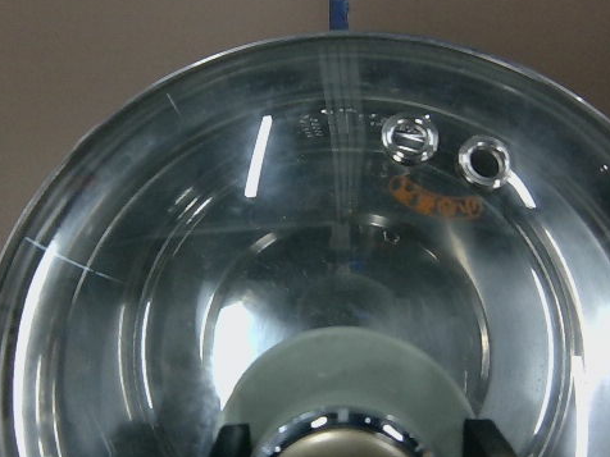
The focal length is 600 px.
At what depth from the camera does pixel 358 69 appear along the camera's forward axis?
196 millimetres

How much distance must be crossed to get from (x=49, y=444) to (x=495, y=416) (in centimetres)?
18.1

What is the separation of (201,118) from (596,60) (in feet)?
0.717

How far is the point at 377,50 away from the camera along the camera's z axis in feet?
0.624

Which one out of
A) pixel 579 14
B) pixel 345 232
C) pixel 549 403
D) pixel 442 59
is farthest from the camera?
pixel 579 14

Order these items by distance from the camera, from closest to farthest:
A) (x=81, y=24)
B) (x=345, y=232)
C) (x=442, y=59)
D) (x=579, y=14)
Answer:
1. (x=442, y=59)
2. (x=345, y=232)
3. (x=579, y=14)
4. (x=81, y=24)

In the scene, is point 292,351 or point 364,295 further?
point 364,295

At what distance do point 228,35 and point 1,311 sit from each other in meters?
0.193

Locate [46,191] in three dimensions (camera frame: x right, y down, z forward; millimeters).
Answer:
(-82, -12, 190)

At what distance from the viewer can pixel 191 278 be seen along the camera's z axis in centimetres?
26.8

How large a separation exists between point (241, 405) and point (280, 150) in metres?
0.109

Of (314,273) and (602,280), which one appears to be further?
(314,273)

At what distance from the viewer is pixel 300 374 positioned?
0.149 m

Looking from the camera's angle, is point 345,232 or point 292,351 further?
point 345,232

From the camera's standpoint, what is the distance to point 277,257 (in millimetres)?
278

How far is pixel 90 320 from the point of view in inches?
8.64

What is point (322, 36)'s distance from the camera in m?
0.185

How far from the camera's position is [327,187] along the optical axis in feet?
0.846

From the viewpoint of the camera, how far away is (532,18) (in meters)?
0.309

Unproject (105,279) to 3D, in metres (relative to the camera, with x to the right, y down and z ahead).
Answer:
(-0.074, 0.019, 0.221)

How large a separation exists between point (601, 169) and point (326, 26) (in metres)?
0.179

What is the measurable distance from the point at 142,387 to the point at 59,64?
18.8cm

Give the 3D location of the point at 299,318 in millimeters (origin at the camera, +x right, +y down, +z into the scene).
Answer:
(-3, 43, 285)
